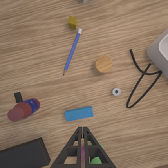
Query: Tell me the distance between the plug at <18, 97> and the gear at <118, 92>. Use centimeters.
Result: Best guess: 30.4 centimeters.
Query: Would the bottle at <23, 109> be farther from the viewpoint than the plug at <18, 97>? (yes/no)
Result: No
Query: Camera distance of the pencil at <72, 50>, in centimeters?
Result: 29.4 centimeters, roughly.
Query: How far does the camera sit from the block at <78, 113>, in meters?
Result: About 0.294 meters from the camera.
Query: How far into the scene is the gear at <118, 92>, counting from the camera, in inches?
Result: The depth is 12.0 inches.
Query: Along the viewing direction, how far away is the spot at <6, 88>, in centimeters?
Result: Maybe 30.5 centimeters.
